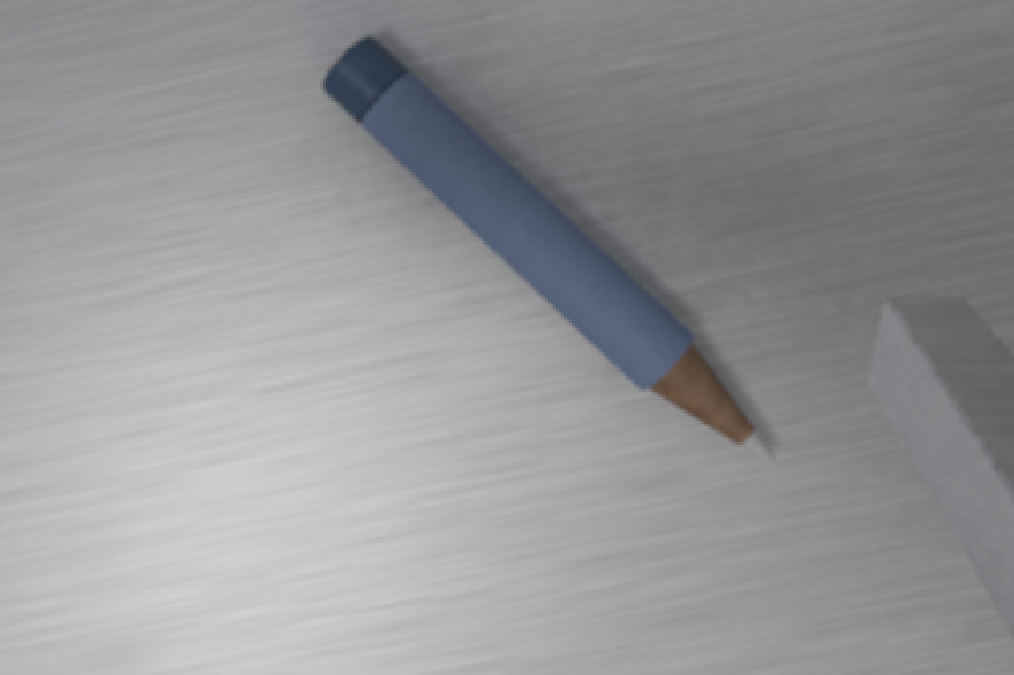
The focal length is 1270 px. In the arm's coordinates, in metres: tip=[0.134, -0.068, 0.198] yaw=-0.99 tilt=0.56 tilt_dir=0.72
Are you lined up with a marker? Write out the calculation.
Marker: pixel (533, 236)
Spot straight below the gripper: (451, 299)
Offset right in the image ≈ 0.021 m
Offset up in the image ≈ 0.015 m
Image right, in the arm's axes = (cos(yaw), sin(yaw)) = (cos(-0.99), sin(-0.99)) = (0.549, -0.836)
Image up, in the arm's axes = (-sin(yaw), cos(yaw)) = (0.836, 0.549)
Move = offset right · image right + offset up · image up = 0.021 · (0.549, -0.836) + 0.015 · (0.836, 0.549) = (0.024, -0.009) m
Target = tip + move = (0.134, -0.068) + (0.024, -0.009) = (0.158, -0.077) m
Distance to move = √(0.024² + (-0.009)²) = 0.026 m
Lined up (within 0.02 m)? 0.026 ≥ 0.02, so no
